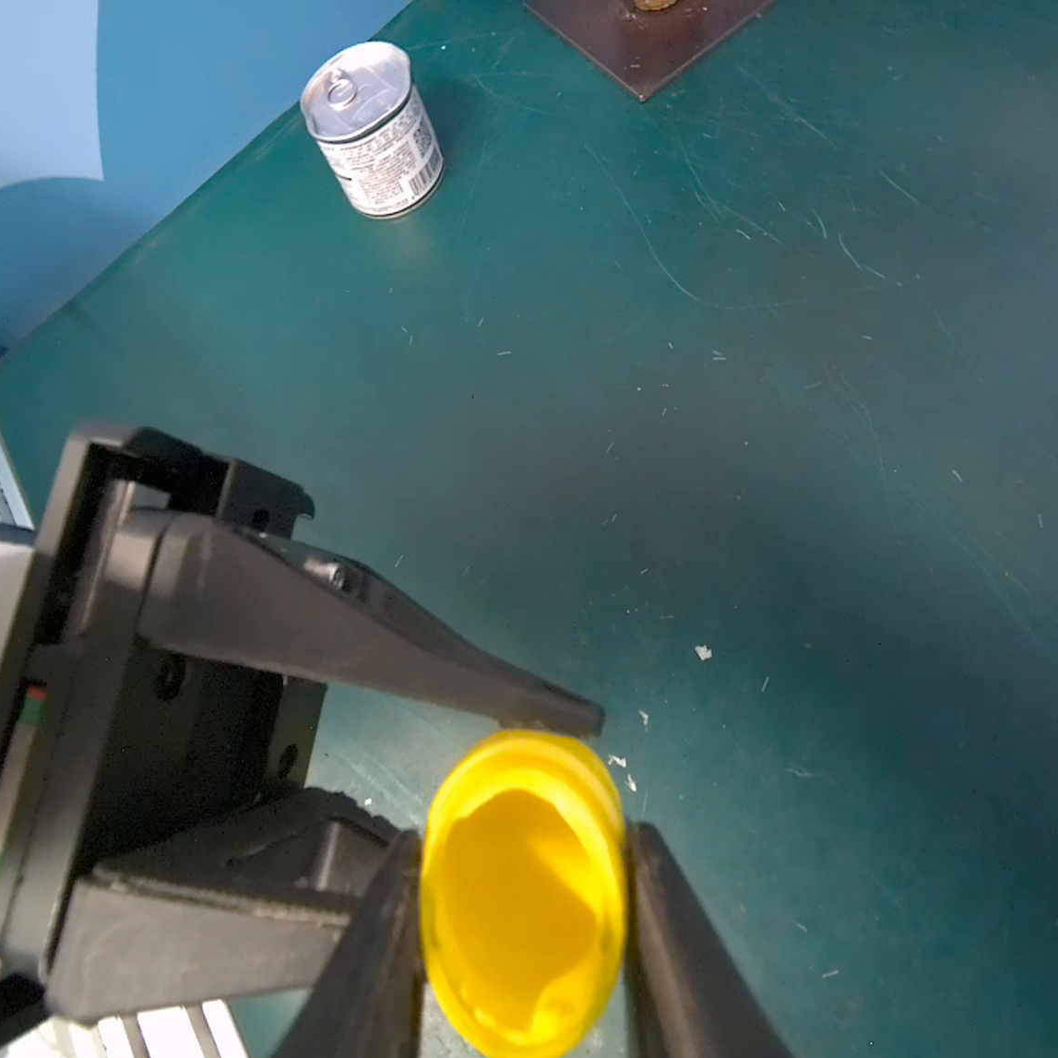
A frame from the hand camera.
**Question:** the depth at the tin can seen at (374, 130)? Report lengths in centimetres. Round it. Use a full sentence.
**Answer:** The depth of the tin can seen at (374, 130) is 38cm.

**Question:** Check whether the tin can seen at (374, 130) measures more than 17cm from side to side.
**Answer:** no

